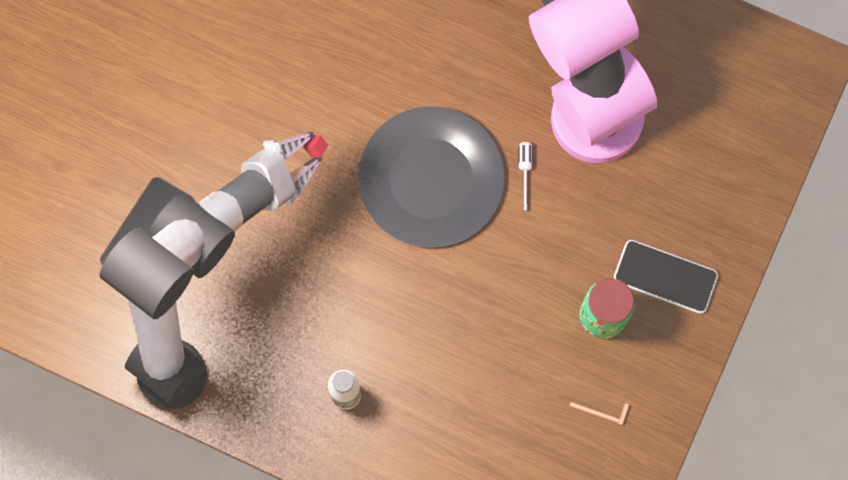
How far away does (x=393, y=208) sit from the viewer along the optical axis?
2.789 m

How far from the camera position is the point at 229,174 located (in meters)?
2.808

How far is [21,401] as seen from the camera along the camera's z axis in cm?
358.8

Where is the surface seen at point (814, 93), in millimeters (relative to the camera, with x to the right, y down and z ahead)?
(607, -228, 2843)

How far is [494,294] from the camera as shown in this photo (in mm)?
2768

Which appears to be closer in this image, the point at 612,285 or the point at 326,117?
the point at 612,285

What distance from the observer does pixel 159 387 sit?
2610mm

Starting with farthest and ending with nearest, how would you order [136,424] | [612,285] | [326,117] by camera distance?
[136,424] > [326,117] > [612,285]

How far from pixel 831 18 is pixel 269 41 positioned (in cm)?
142.9

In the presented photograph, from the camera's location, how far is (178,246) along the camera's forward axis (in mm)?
2277

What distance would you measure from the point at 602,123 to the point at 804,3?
1.271 metres

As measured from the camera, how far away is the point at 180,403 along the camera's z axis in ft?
8.841

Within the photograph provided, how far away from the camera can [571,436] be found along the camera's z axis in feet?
8.923

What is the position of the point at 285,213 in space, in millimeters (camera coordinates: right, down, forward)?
(-212, -40, 2795)

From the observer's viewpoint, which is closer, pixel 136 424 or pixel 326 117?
pixel 326 117

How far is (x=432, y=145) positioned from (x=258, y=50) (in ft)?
1.024

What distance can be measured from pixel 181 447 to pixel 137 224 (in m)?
0.899
